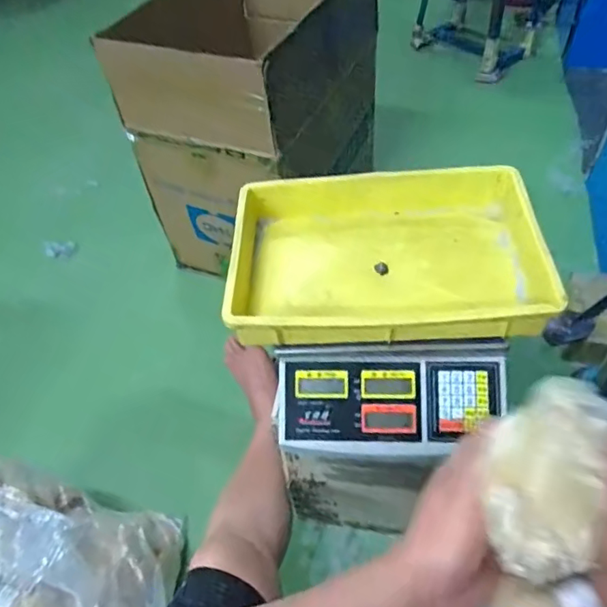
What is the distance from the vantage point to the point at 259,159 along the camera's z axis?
98.5 cm

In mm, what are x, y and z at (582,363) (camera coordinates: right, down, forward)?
(579, 124, 1092)

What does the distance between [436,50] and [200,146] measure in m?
1.442

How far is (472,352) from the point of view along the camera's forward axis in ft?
1.949

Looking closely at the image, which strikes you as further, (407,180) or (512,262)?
(407,180)

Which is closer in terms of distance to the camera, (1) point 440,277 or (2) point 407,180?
(1) point 440,277

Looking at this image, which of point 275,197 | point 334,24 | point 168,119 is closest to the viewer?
point 275,197

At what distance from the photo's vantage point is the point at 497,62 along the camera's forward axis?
1822 millimetres

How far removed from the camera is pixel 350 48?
1.102m

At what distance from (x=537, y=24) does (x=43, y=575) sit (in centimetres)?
218.2

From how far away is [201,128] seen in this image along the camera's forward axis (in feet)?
4.235

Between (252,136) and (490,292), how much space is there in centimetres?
95.3

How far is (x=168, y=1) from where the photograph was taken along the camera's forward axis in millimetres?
1134

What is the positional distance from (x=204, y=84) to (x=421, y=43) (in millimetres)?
1170

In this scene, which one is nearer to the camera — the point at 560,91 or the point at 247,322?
the point at 247,322

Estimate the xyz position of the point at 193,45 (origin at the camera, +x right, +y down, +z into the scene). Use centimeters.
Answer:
(-25.6, -59.9, 122.1)

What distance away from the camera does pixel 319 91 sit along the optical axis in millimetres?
1036

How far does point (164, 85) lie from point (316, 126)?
36.7 cm

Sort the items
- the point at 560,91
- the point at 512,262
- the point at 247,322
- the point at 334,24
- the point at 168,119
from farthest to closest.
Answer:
the point at 560,91, the point at 168,119, the point at 334,24, the point at 512,262, the point at 247,322

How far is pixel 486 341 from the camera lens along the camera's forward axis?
587 millimetres

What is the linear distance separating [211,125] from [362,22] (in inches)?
17.09

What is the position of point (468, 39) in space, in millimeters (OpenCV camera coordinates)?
(642, -1030, 2052)

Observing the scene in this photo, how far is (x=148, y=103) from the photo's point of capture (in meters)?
1.149
